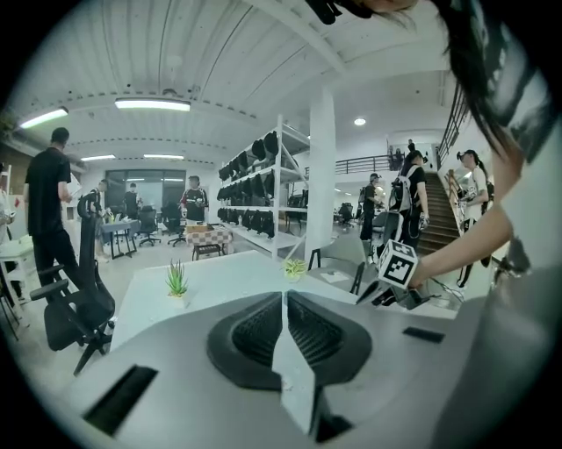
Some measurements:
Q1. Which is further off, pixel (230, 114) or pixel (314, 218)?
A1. pixel (230, 114)

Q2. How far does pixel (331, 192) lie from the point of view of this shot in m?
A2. 1.5

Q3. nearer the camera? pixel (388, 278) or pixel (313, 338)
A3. pixel (313, 338)

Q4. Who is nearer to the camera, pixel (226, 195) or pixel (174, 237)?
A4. pixel (226, 195)

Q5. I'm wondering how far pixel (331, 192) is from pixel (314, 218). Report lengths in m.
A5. 0.4

